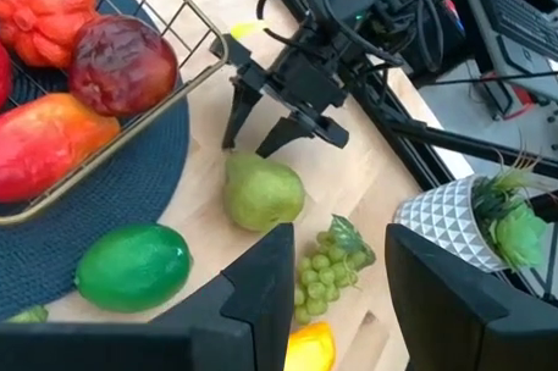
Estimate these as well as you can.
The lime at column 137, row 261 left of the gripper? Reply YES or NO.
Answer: YES
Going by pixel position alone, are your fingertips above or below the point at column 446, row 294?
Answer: The fingertips appear above the point at column 446, row 294 in the camera image.
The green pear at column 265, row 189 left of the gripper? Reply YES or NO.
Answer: YES
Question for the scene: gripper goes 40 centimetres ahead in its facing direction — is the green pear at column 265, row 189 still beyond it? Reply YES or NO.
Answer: NO
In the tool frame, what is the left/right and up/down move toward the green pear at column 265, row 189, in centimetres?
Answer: The gripper should go 4.6 centimetres left and 8.5 centimetres down.
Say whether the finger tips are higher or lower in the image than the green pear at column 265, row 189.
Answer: The finger tips are lower in the image.
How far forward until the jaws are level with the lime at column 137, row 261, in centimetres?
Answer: Close to 15.1 centimetres.
